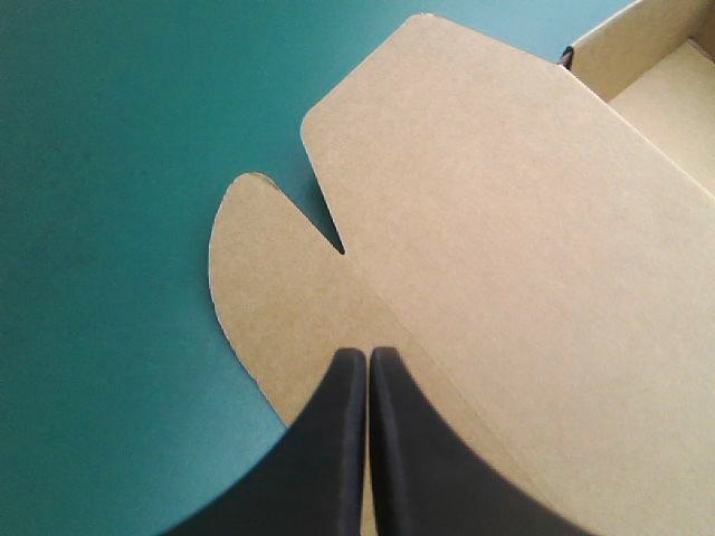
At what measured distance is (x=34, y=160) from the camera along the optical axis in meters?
0.422

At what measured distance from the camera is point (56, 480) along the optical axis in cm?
33.9

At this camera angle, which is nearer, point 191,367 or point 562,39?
point 191,367

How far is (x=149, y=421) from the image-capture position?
0.354m

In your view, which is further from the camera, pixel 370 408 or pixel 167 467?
pixel 167 467

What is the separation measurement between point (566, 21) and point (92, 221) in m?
0.427

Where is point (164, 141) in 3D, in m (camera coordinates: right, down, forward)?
(-0.150, -0.079, 0.433)

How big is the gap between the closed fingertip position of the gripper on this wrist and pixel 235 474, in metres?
0.260

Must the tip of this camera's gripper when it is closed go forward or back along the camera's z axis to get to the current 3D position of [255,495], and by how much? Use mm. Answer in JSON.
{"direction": "back", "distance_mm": 55}

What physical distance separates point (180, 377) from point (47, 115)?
239mm

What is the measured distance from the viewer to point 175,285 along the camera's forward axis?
0.389 m

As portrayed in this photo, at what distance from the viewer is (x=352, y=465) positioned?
0.076m

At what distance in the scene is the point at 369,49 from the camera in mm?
471

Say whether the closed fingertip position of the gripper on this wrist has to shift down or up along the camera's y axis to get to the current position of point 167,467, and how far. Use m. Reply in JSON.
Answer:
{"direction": "down", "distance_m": 0.107}

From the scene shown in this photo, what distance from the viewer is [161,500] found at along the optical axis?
337 millimetres

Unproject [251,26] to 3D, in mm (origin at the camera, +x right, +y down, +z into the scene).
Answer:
(-90, -186, 477)

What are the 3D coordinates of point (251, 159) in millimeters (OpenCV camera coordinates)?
(-81, -65, 429)

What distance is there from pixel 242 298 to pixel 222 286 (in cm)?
2.0

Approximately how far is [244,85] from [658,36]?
0.328m

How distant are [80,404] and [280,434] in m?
0.129

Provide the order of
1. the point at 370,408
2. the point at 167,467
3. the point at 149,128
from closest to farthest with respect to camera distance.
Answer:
the point at 370,408, the point at 167,467, the point at 149,128

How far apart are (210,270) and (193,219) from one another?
43mm

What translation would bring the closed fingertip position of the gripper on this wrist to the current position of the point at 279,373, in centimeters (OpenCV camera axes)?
(-5.1, 5.3, 23.6)

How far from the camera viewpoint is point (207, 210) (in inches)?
16.23

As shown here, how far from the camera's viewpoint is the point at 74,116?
0.438m

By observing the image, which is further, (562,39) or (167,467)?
(562,39)

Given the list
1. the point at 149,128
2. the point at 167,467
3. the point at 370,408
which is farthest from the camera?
the point at 149,128
